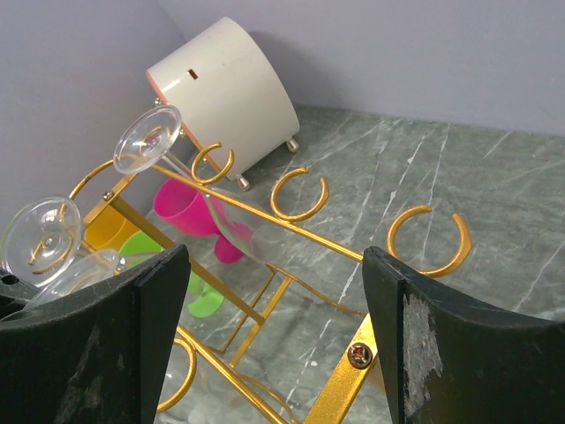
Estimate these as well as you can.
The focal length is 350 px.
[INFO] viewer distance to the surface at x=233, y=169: 62.9 cm
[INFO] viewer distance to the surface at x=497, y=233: 46.4 cm
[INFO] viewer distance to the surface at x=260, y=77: 54.6 cm
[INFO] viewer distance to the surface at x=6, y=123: 58.1 cm
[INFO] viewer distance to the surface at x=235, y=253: 62.0 cm
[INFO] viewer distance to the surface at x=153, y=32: 72.9 cm
